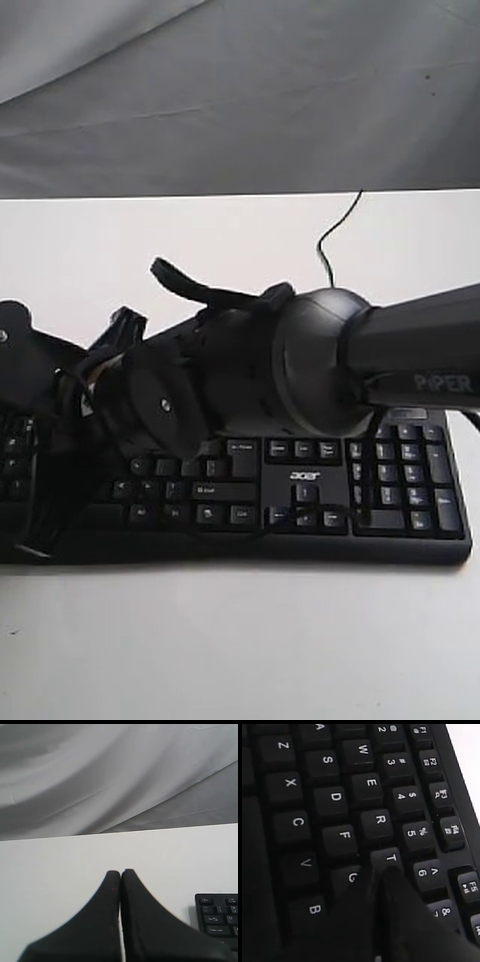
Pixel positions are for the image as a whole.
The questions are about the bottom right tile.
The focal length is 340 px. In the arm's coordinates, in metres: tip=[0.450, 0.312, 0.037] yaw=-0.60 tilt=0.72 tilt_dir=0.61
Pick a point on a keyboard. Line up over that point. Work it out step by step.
Keyboard: at (292, 785)
Where the gripper would land: (356, 912)
Error right in the picture ≈ -0.031 m
Error up in the picture ≈ 0.054 m
Picture right, in the arm's axes = (cos(yaw), sin(yaw)) = (cos(-0.60), sin(-0.60)) = (0.825, -0.565)
Picture up, in the arm's axes = (-sin(yaw), cos(yaw)) = (0.565, 0.825)
Move = error right * picture right + error up * picture up = -0.031 * (0.825, -0.565) + 0.054 * (0.565, 0.825) = (0.005, 0.062) m
Goal = tip + move = (0.450, 0.312) + (0.005, 0.062) = (0.455, 0.374) m
Distance to move = sqrt(0.005^2 + 0.062^2) = 0.062 m
Lined up before moving (within 0.02 m)? 0.062 >= 0.02, so no
